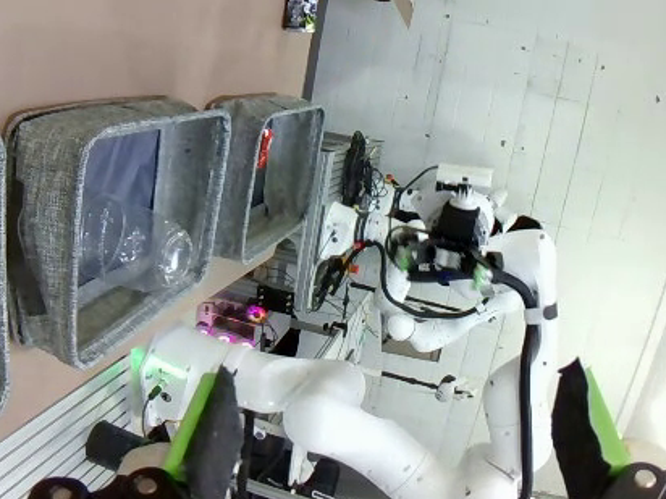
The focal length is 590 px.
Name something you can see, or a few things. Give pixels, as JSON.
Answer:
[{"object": "baskets", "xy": [86, 222]}]

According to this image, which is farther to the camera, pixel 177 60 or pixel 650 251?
pixel 650 251

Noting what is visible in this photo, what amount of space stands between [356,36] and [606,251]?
6.707 ft

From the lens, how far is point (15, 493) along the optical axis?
2.385 ft

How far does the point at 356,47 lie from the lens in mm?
3462

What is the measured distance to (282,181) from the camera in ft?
3.476

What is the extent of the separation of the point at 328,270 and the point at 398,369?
185.2cm

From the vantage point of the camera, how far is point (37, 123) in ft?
1.455

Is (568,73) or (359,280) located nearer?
(359,280)

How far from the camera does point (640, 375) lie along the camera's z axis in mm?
3492

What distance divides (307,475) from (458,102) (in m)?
2.267

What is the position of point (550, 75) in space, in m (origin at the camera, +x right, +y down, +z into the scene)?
(1.274, -1.024, 3.191)

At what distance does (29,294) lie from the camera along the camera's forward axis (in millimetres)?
475

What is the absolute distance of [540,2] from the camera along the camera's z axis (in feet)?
10.124

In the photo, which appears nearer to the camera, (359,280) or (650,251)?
(359,280)

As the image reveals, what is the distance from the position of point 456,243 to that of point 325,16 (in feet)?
9.987

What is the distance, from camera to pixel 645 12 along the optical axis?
2912 millimetres

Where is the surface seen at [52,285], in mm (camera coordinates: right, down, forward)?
(-235, 31, 454)
